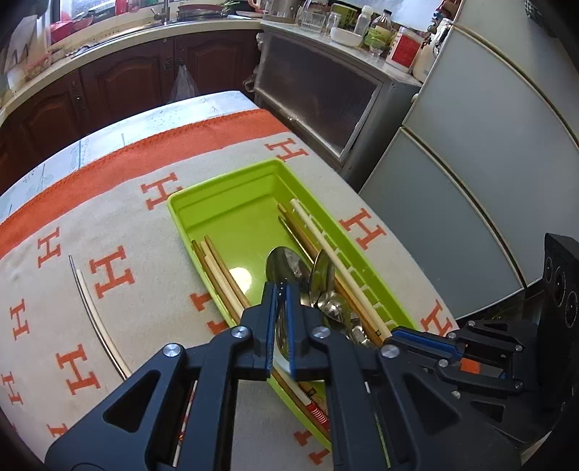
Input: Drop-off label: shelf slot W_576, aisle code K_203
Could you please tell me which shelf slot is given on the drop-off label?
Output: Shelf slot W_576
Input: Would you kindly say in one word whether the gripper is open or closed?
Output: Closed
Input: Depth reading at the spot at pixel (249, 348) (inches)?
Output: 2.9 inches
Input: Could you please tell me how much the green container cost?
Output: I'm afraid the photo can't show what it cost.
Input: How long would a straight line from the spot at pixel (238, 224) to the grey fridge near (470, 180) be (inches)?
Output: 20.5 inches
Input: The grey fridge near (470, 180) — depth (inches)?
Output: 14.8 inches
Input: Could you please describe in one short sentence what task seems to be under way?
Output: The robot seems to be sorting utensils on the table.
